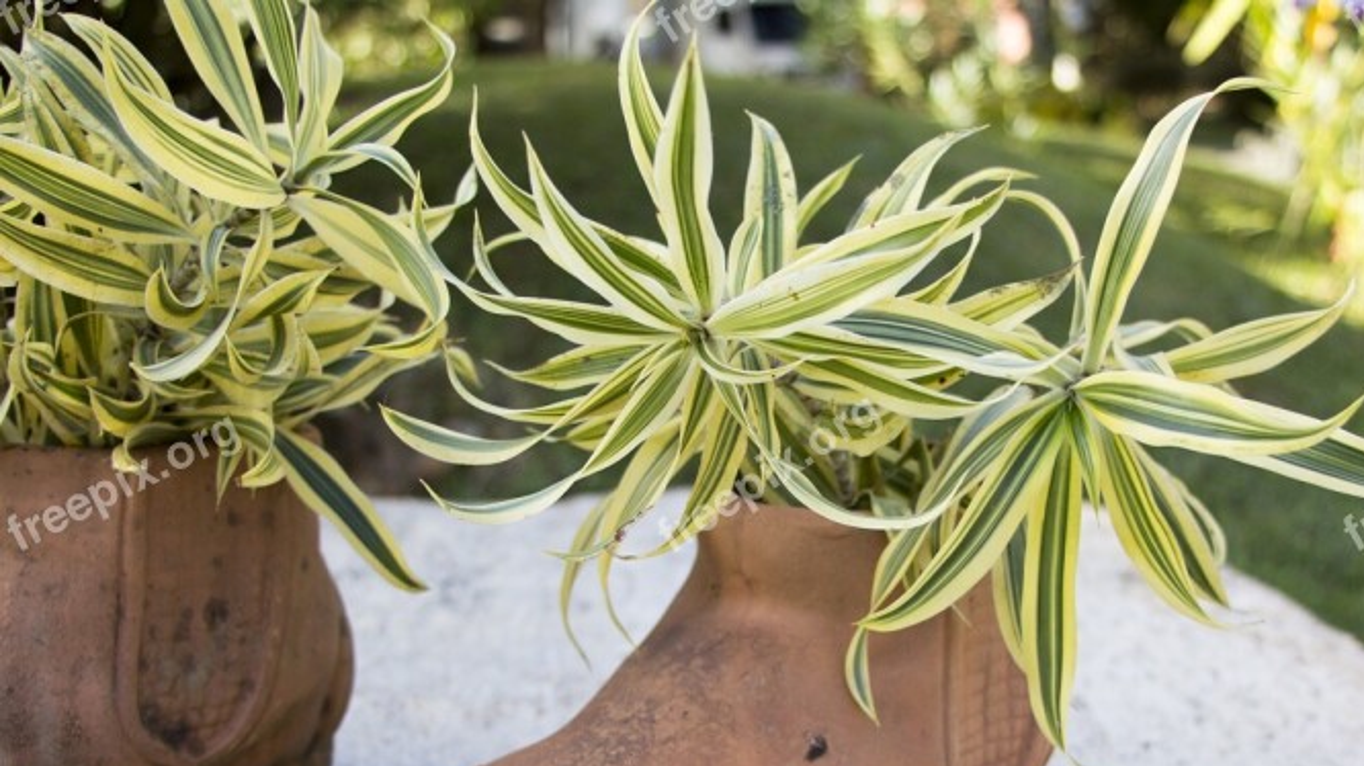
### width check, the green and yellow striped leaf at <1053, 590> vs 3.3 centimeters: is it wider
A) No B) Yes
A

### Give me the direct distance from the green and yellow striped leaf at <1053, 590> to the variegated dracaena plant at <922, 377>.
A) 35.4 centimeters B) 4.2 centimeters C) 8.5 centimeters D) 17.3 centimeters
C

